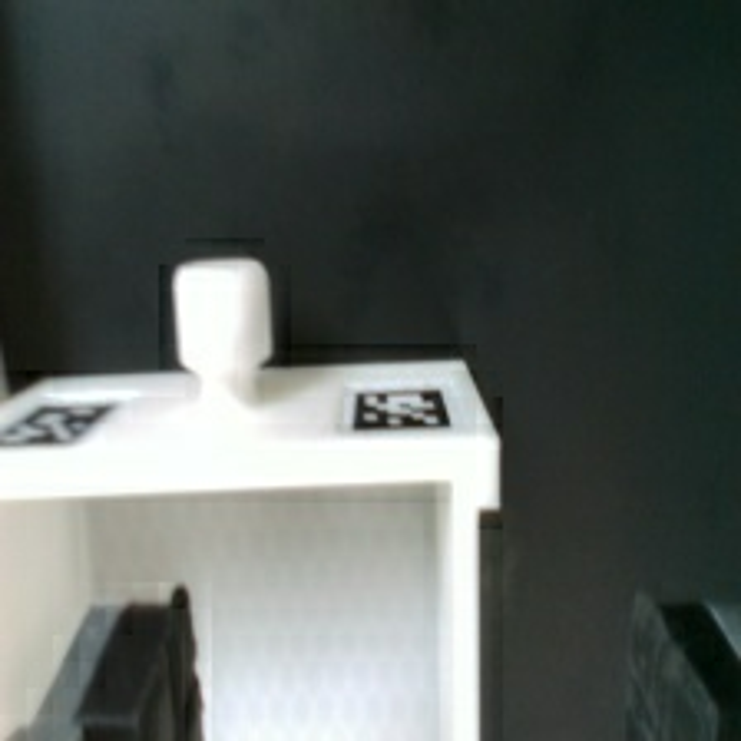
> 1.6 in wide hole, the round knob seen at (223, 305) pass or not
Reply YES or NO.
YES
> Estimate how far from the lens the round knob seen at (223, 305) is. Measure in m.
Somewhere near 0.109 m.
